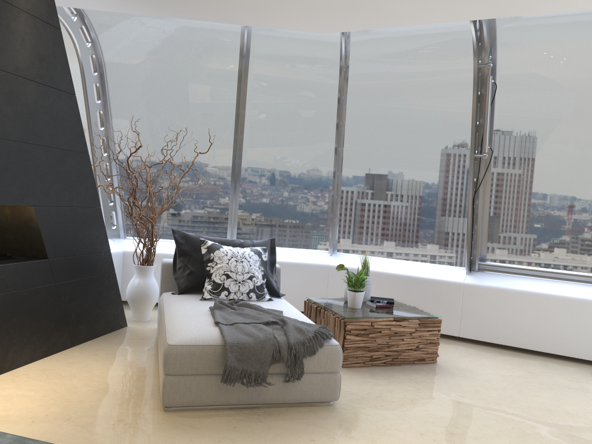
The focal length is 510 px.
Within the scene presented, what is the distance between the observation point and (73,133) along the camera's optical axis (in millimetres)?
4018

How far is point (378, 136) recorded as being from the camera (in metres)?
5.92

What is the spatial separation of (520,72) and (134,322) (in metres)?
4.57

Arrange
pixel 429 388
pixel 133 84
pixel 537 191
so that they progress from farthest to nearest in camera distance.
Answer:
1. pixel 133 84
2. pixel 537 191
3. pixel 429 388

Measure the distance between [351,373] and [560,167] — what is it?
3.01 meters

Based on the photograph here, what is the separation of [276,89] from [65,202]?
283 cm

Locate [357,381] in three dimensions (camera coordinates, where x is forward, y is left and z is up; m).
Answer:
(3.93, -0.47, -1.22)

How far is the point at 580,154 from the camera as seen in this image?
503 centimetres

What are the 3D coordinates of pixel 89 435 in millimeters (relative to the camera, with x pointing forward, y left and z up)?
(2747, 1107, -1141)

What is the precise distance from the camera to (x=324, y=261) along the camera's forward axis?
6.15 metres

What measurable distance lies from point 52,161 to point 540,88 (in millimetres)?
4466

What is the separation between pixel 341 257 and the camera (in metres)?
6.26

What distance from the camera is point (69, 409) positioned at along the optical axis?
3.04 m

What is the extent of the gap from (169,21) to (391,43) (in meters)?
2.35

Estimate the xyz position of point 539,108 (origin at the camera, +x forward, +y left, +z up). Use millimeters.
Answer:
(5084, -2411, 1126)

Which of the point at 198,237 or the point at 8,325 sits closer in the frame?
the point at 8,325

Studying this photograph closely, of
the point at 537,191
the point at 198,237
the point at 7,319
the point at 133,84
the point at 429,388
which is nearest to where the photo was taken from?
the point at 7,319

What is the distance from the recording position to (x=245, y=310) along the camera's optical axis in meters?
3.78

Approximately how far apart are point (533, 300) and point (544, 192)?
3.65 feet

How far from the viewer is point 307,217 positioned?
6.45 metres

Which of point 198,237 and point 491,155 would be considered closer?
point 198,237

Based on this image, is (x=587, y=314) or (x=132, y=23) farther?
(x=132, y=23)

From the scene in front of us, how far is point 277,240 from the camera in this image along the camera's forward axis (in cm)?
652
